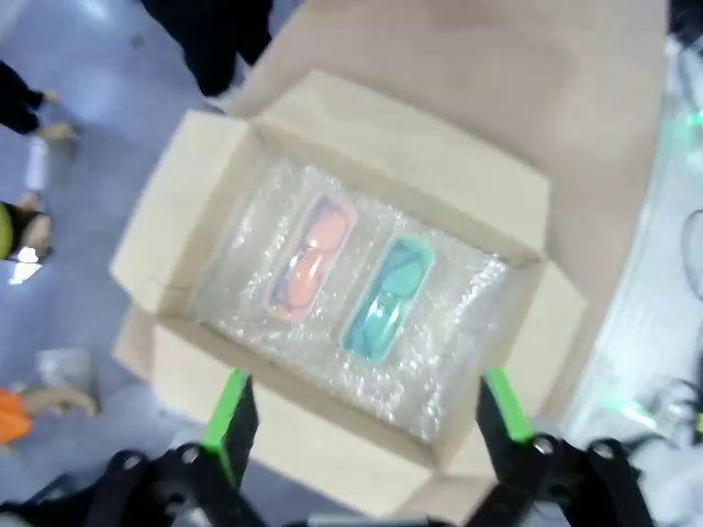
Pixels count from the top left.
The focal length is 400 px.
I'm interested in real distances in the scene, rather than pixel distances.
Euclidean point [170, 132]–point [323, 31] - 1252 millimeters
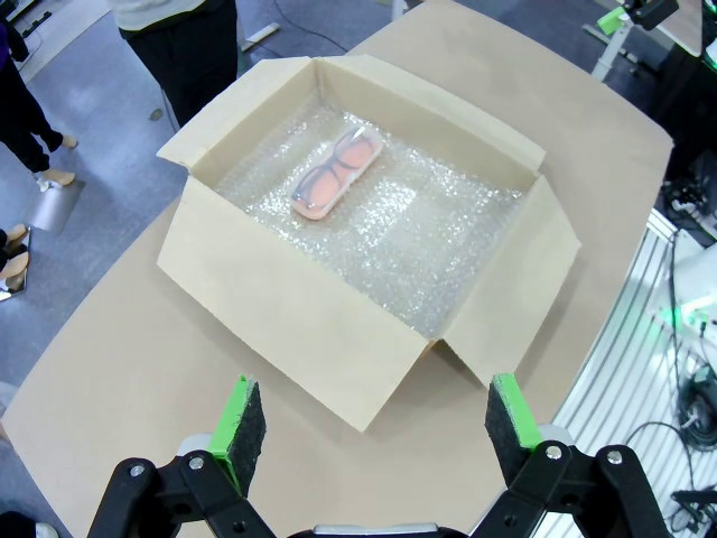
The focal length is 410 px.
Euclidean point [401, 274]–point [374, 308] - 118 millimeters
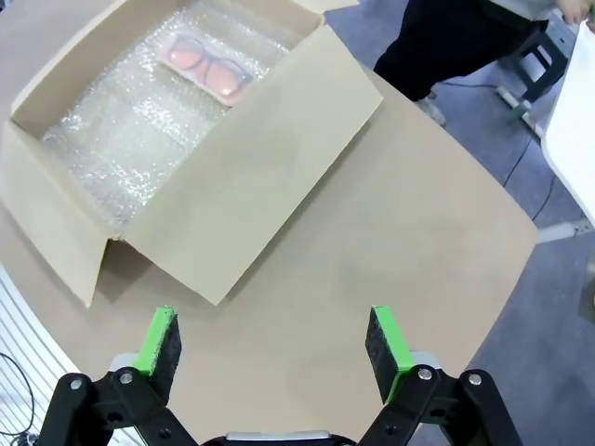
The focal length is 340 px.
Euclidean point [534, 354]–point [349, 262] - 1605 millimeters
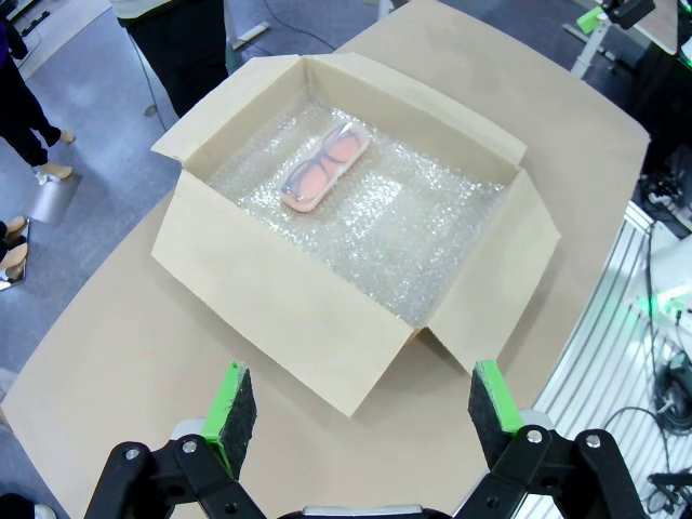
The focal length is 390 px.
Euclidean point [394, 394]–point [446, 277] - 161 millimeters
